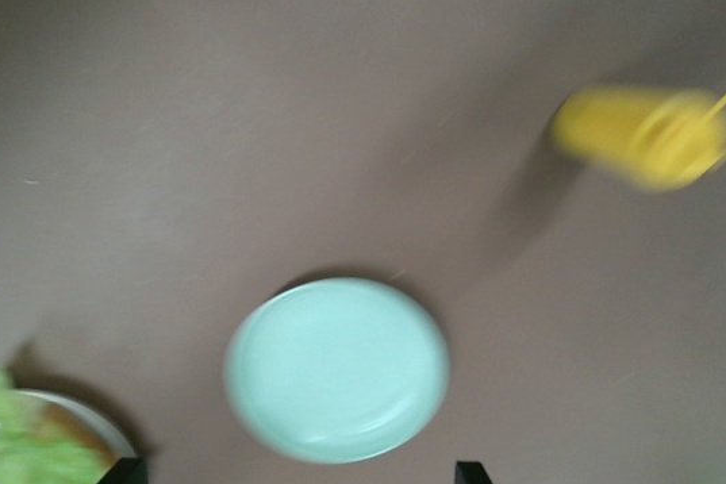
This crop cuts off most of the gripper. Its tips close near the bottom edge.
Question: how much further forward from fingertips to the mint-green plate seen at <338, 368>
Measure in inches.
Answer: ~13.4 inches.

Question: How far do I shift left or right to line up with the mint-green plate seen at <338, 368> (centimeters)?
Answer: Right: 1.1 centimeters.

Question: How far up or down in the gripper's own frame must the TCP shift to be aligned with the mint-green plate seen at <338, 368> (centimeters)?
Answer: Down: 6.4 centimeters.

